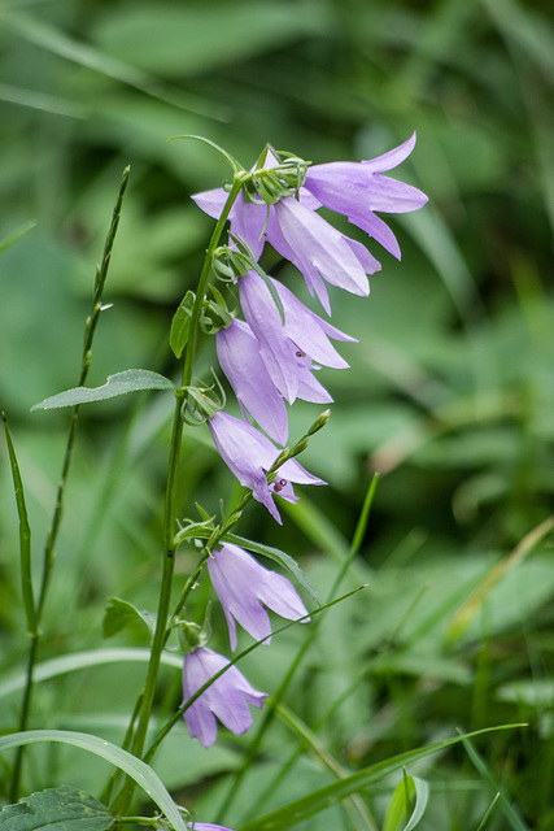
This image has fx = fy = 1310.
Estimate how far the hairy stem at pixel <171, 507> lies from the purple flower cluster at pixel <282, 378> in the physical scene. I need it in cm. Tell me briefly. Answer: Just about 3.7 cm.
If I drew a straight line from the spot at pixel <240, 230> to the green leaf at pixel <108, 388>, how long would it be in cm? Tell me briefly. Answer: roughly 4.7 cm
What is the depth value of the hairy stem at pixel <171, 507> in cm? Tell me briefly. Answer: Estimated at 28.3 cm.
